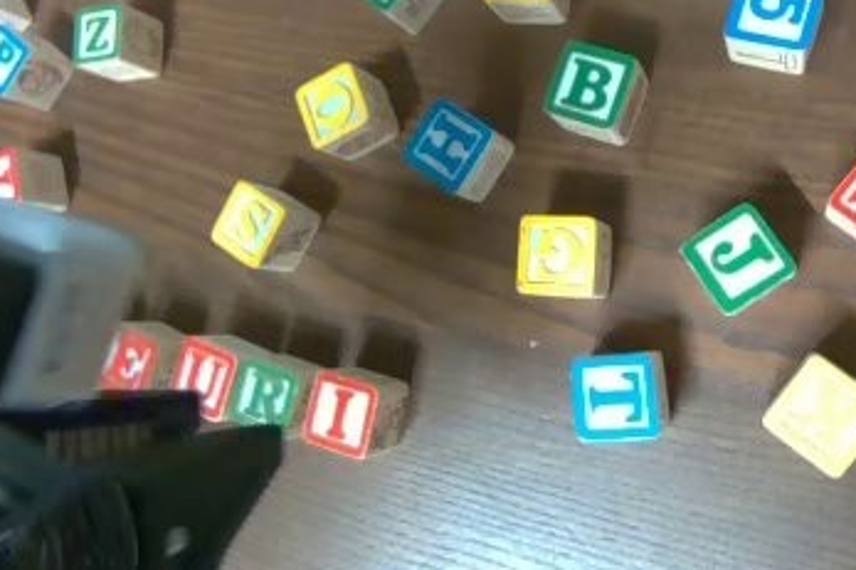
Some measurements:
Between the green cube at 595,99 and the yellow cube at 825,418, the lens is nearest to the yellow cube.
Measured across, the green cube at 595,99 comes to 0.04 metres.
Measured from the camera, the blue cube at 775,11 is 0.29 metres away.
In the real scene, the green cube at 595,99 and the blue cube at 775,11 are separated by 0.07 metres, point to point.
